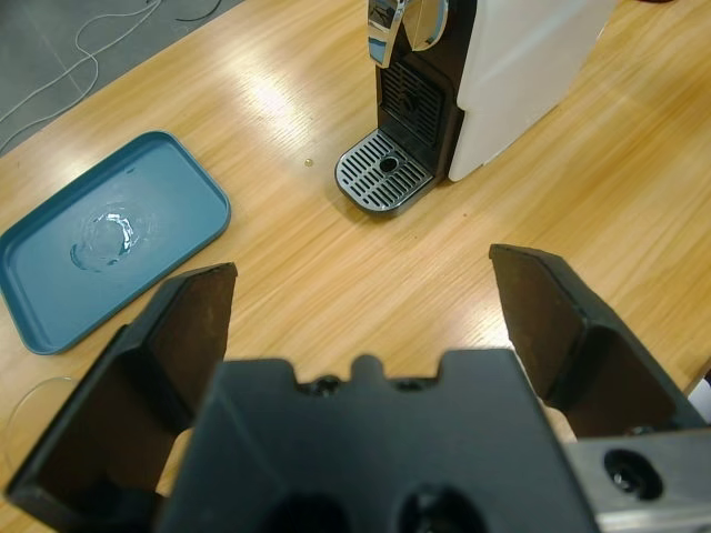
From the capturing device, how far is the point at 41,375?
309 millimetres

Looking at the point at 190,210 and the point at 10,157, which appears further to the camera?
the point at 10,157

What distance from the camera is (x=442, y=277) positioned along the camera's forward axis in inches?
12.47

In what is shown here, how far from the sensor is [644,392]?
64 millimetres

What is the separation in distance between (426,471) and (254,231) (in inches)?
13.24

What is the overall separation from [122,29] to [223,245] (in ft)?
6.77

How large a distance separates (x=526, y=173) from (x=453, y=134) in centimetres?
11.6

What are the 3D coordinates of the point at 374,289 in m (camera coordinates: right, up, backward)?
(0.012, -0.001, -0.317)

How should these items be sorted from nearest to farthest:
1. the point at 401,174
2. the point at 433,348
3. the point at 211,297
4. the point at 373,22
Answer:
1. the point at 211,297
2. the point at 373,22
3. the point at 433,348
4. the point at 401,174

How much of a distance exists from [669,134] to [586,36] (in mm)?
167

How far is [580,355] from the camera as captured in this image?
0.249 ft

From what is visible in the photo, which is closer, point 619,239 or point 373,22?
point 373,22

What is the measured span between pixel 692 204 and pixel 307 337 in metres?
0.41

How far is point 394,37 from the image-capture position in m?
0.20

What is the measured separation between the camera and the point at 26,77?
5.102 feet

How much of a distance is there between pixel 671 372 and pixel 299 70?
0.50 metres

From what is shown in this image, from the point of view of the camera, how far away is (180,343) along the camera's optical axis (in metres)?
0.08

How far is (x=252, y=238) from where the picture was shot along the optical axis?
343 millimetres

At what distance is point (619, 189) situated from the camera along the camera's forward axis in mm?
333

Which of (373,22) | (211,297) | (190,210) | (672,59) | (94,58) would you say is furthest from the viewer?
(94,58)

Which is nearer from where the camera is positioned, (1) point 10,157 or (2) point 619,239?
(2) point 619,239

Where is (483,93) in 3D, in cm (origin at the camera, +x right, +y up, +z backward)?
(8.9, 14.2, -24.1)

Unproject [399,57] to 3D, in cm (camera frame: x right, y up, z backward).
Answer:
(2.5, 15.5, -22.1)
